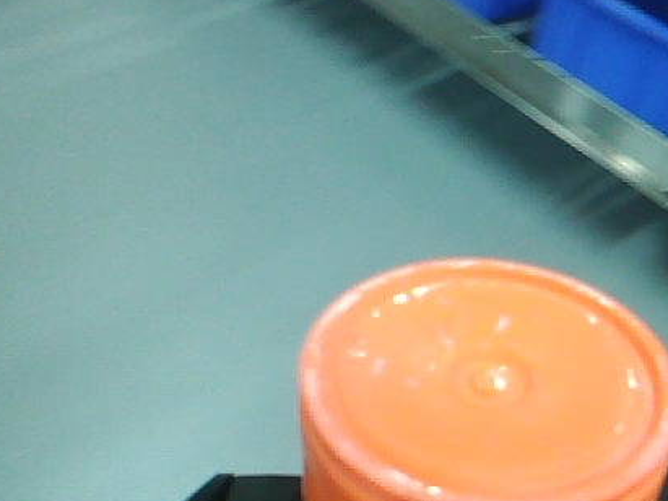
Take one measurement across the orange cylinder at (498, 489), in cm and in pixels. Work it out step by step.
Real span ~ 4.4 cm
Edges: (304, 489), (659, 489)
Apparent span = 659 - 304 = 355 px
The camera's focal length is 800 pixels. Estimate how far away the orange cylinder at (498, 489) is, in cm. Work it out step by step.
Distance from the camera = focal length * real span / apparent span = 800 * 4.4 / 355 = 9.9 cm
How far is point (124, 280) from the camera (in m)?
1.441
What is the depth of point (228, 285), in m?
1.469
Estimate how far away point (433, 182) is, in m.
1.724
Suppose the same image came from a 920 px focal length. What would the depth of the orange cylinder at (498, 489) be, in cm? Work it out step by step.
Distance from the camera = focal length * real span / apparent span = 920 * 4.4 / 355 = 11.4 cm
